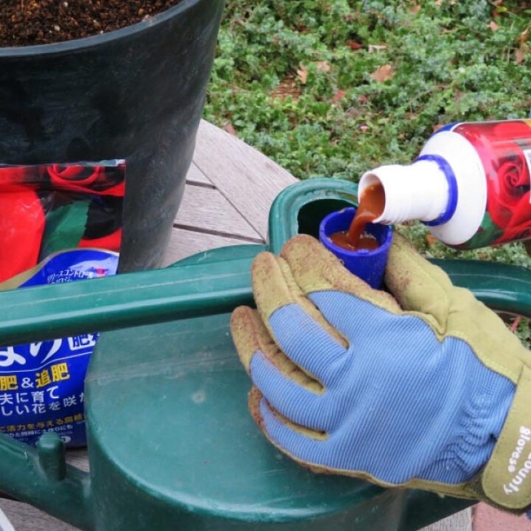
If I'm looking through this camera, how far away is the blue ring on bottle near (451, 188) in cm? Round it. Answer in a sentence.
Relative to the camera, the blue ring on bottle near (451, 188) sits at a depth of 72 centimetres.
